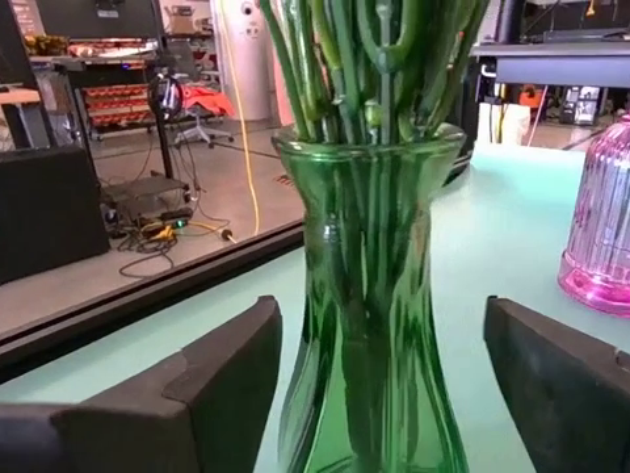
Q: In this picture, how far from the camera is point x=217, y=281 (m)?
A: 0.28 m
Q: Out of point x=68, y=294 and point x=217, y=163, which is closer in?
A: Point x=68, y=294
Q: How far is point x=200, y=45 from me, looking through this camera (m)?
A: 5.45 m
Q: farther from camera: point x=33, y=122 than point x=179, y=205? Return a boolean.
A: False
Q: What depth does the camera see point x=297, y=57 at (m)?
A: 0.07 m
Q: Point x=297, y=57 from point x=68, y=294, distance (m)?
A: 2.23 m
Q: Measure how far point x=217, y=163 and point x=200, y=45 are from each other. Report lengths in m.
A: 2.33 m
